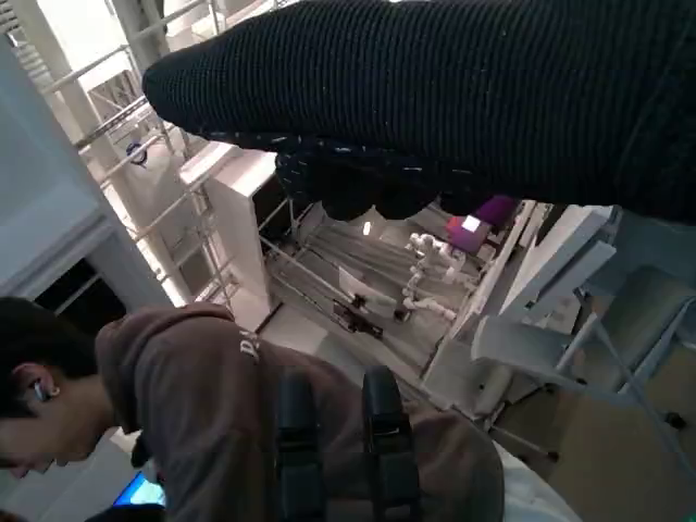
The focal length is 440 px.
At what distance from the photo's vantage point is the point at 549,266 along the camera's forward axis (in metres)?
1.444

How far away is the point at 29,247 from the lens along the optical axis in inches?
68.98
